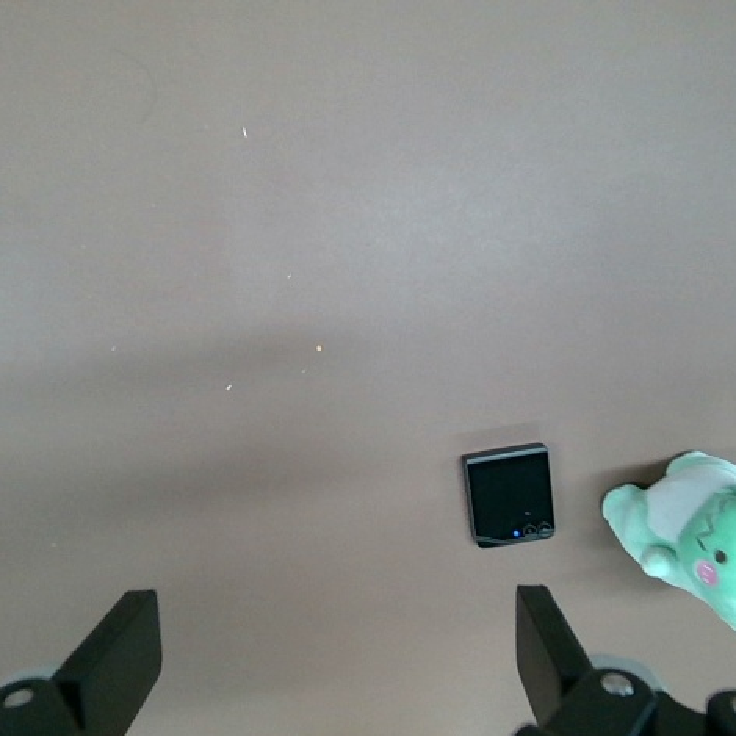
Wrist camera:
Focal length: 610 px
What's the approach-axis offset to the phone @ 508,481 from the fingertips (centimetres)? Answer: 34.4
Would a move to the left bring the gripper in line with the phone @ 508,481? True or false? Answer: False.
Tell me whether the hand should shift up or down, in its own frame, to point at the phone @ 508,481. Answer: down
